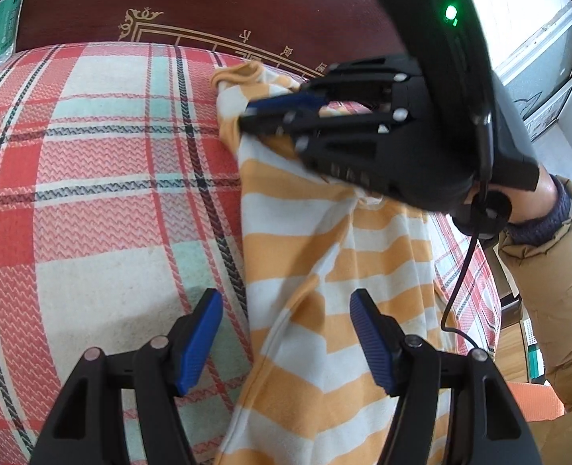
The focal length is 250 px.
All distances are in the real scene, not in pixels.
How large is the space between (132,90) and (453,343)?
43.0 centimetres

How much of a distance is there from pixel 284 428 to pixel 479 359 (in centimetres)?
9.3

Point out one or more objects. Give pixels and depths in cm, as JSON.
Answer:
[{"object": "red plaid blanket", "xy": [96, 173], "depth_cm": 10.7}]

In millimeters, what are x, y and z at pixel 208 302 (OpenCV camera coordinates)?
(-34, 30, 101)

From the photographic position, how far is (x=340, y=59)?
33.5cm

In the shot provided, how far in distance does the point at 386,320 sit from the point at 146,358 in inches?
3.56

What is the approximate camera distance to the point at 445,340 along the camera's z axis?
0.223 metres

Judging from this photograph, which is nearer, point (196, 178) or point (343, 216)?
point (196, 178)

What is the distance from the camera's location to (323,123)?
0.381 feet

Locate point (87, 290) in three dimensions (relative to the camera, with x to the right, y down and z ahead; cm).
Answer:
(-9.1, 2.7, 8.3)

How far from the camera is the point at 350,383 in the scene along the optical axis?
0.129 meters

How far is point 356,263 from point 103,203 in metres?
0.172

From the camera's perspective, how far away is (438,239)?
0.346m

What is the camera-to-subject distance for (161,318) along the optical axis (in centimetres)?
9.9

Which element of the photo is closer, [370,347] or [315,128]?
[370,347]

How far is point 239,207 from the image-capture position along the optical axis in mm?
154

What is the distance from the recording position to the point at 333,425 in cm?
10.9

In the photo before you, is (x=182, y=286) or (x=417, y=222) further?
(x=417, y=222)
